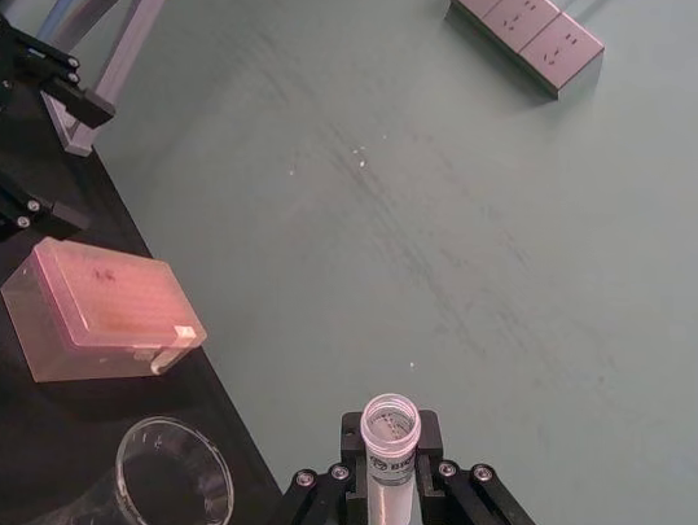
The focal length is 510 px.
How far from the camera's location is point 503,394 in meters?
0.719

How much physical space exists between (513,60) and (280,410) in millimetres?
672

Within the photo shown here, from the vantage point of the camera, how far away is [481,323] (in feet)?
2.444

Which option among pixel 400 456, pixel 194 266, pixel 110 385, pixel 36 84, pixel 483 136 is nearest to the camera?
pixel 400 456

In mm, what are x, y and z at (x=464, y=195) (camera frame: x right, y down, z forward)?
(178, -104, 777)

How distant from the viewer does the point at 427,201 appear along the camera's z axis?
0.799 m

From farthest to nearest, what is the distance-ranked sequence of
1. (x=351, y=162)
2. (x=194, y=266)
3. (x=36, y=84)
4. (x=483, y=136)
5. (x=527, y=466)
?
1. (x=194, y=266)
2. (x=351, y=162)
3. (x=483, y=136)
4. (x=527, y=466)
5. (x=36, y=84)

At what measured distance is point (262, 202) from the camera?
3.010 ft

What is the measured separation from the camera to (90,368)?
14.00 inches

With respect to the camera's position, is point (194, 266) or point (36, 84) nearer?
point (36, 84)

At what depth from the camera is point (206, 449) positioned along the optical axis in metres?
0.187

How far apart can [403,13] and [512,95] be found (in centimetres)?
24.6

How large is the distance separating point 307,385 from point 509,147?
1.628 feet

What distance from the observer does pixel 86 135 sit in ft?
1.800

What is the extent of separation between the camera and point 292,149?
90.6 cm

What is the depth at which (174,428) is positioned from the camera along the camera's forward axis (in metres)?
0.182

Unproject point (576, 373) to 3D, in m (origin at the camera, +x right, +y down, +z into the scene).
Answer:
(0.309, 0.151, 0.682)

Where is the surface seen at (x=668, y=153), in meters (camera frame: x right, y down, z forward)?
(0.433, -0.147, 0.666)

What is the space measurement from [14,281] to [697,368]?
0.727m

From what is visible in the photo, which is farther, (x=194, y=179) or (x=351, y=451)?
(x=194, y=179)

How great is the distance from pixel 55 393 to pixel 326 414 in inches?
21.09

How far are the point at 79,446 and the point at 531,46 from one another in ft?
2.397

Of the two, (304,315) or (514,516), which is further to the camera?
(304,315)
